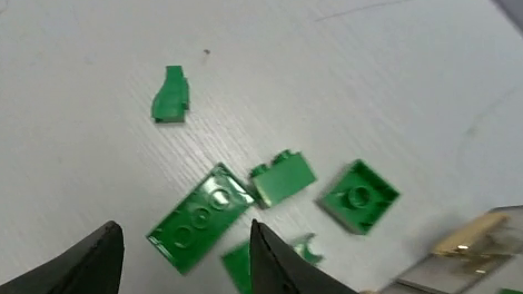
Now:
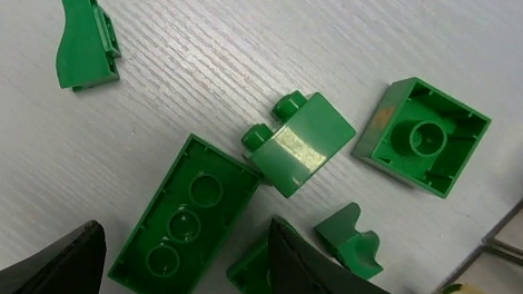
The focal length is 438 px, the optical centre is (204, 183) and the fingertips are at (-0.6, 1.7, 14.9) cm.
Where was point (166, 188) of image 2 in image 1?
[195, 191]
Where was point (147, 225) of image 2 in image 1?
[178, 211]
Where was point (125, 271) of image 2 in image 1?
[158, 237]
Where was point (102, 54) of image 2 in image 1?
[180, 104]
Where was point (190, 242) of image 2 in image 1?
[202, 228]
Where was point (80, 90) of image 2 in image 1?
[160, 122]
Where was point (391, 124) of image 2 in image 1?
[340, 183]
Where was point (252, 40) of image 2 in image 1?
[269, 119]
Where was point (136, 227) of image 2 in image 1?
[171, 210]
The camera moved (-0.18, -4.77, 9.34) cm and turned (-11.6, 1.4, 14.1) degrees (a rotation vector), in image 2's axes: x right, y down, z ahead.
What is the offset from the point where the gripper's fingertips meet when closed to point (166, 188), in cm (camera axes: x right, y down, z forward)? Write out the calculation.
In image 1: (195, 191)
Lens distortion: small
Corrected for the turn = (195, 191) rotated by (11.6, -1.4, -14.1) degrees = (175, 106)
Parallax in y = 106 − 188 = -82 px
Pixels from centre = 106 − 183 = -77 px
Depth = (focal length × move down − pixels from centre × move ahead) ÷ parallax = (438 × (-4.77) − (-77) × 9.34) ÷ (-82) = (-2089.26 − (-719.18)) ÷ (-82) = -1370.08 ÷ (-82) = 16.7 cm
Right of the camera = (x − centre x) × depth ÷ focal length = (166 − 204) × 16.7 ÷ 438 = -1.4 cm
Down from the camera = (y − centre y) × depth ÷ focal length = (188 − 183) × 16.7 ÷ 438 = 0.2 cm
From the fingertips = (right, down, depth) − fingertips = (-1.4, 0.2, 16.7) − (-0.6, 1.7, 14.9) = (-0.8, -1.5, 1.8) cm
Would the fingertips close on that exact spot? no
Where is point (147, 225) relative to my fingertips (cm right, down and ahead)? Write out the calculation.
In image 1: (178, 211)
Lens distortion: small
Corrected for the turn = (178, 211) rotated by (11.6, -1.4, -14.1) degrees = (164, 130)
Parallax in y = 130 − 225 = -95 px
Pixels from centre = 130 − 183 = -53 px
Depth = (focal length × move down − pixels from centre × move ahead) ÷ parallax = (438 × (-4.77) − (-53) × 9.34) ÷ (-95) = (-2089.26 − (-495.02)) ÷ (-95) = -1594.24 ÷ (-95) = 16.8 cm
Right of the camera = (x − centre x) × depth ÷ focal length = (147 − 204) × 16.8 ÷ 438 = -2.2 cm
Down from the camera = (y − centre y) × depth ÷ focal length = (225 − 183) × 16.8 ÷ 438 = 1.6 cm
From the fingertips = (right, down, depth) − fingertips = (-2.2, 1.6, 16.8) − (-0.6, 1.7, 14.9) = (-1.6, -0.1, 1.9) cm
Would the fingertips close on that exact spot? maybe
